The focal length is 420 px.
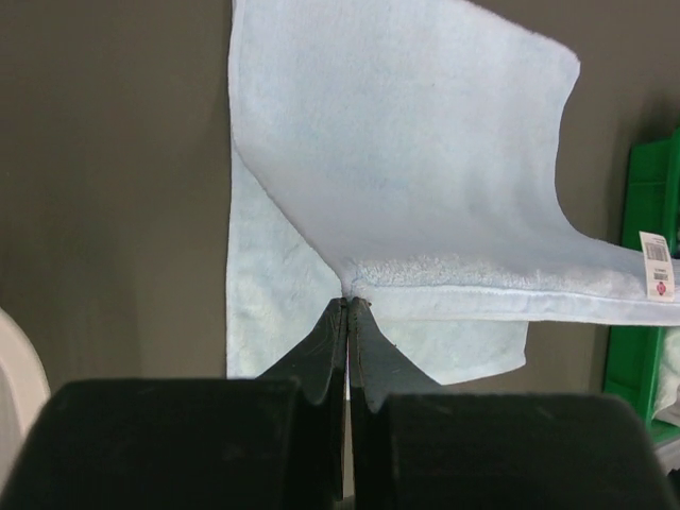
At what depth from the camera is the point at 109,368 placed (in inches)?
10.40

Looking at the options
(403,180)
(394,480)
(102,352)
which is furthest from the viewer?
(403,180)

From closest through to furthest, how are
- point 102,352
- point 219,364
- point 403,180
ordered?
point 102,352, point 219,364, point 403,180

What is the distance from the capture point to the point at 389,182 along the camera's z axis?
1.122 ft

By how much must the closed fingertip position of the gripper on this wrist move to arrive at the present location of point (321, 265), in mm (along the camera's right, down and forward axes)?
(-19, -12, 171)

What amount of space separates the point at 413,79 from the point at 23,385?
0.33 meters

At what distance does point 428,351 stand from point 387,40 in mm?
269

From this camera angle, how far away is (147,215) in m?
0.26

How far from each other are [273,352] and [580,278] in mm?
213

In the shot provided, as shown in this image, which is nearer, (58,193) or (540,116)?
(58,193)

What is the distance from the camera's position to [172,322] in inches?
10.98

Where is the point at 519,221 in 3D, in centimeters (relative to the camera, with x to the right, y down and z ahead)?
(16.9, -3.3, 40.2)

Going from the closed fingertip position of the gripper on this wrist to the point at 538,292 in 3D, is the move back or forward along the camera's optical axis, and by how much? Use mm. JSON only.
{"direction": "forward", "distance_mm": 66}

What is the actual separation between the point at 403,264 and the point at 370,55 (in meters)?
0.22

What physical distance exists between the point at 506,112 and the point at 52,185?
375mm

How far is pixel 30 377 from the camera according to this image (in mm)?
172

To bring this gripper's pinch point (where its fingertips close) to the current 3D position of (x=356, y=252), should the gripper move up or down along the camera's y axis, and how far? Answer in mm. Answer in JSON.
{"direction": "up", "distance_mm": 21}

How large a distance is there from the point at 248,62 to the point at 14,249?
0.601ft

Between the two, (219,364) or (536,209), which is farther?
(536,209)

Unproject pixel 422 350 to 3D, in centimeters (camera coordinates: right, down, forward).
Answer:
(7.0, 8.6, 38.0)

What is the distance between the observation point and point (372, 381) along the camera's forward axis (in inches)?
3.01

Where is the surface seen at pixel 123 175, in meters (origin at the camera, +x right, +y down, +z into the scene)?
(-0.137, -0.050, 0.255)

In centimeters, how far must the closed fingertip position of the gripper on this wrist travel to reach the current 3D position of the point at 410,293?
3.6

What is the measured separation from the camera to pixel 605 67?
0.47 m

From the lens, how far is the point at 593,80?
1.504ft

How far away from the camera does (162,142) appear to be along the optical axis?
0.26 m
